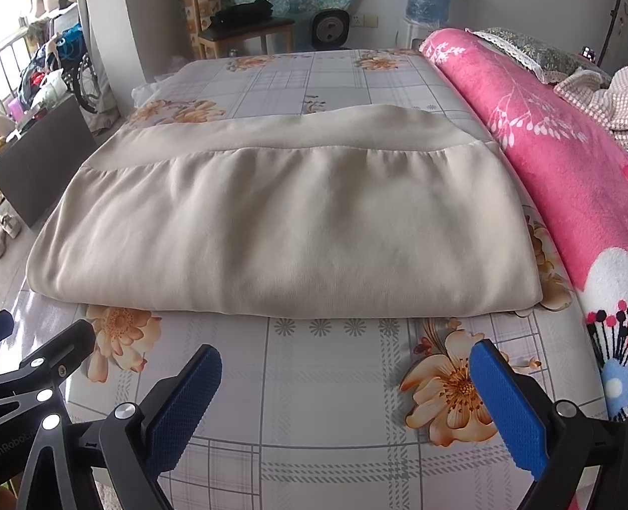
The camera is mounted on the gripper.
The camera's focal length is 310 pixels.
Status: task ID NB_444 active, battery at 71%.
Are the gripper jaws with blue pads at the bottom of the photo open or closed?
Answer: The gripper jaws are open.
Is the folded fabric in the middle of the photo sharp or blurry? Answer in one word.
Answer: Sharp
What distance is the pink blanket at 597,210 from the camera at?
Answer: approx. 21.7 centimetres
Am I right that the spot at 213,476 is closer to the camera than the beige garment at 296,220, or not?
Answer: yes
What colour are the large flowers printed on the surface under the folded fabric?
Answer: Orange and cream
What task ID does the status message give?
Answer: NB_444
